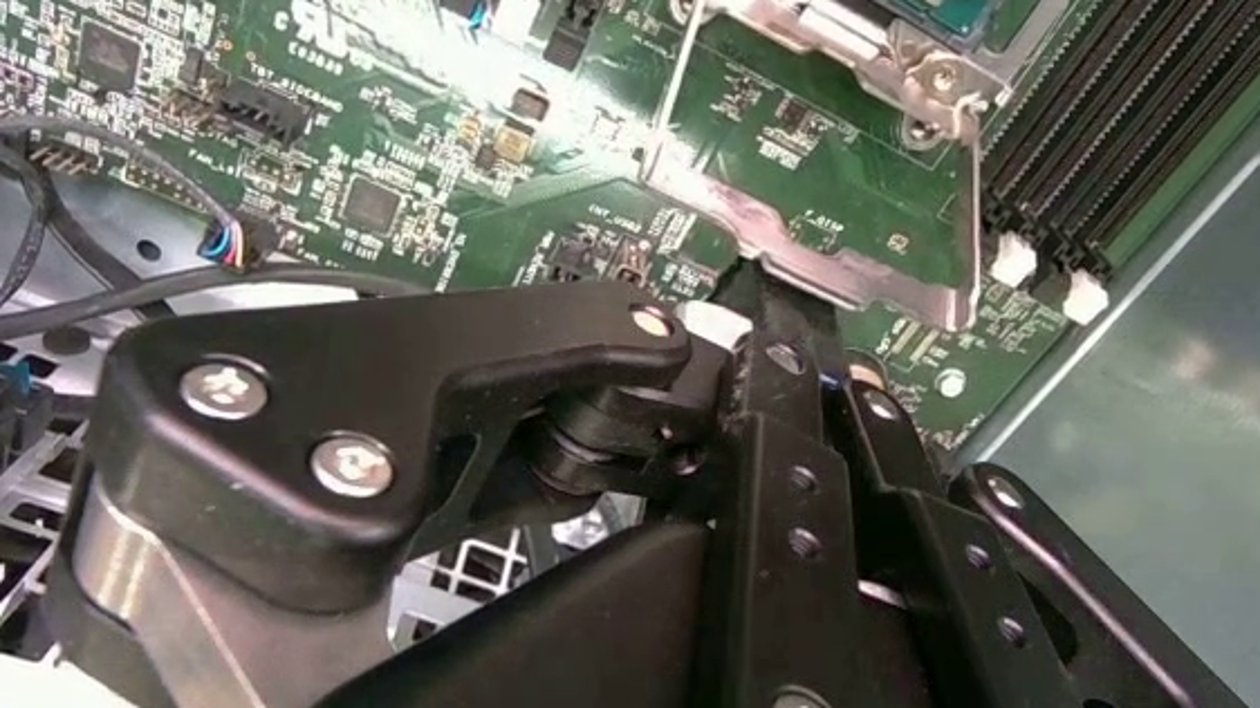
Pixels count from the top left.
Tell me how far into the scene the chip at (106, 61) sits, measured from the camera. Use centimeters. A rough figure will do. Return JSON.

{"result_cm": 18}

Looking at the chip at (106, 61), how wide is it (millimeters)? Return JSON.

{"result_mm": 12}

